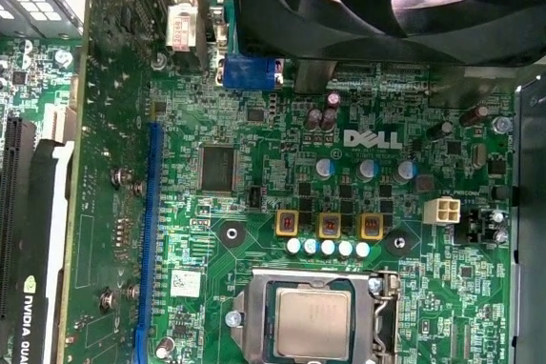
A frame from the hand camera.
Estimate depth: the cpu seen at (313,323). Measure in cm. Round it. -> About 16 centimetres
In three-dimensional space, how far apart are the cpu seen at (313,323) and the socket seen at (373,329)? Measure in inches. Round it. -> About 1 inch
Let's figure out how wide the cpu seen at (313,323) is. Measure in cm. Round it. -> About 3 centimetres
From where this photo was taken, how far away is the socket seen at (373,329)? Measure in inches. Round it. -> About 6 inches
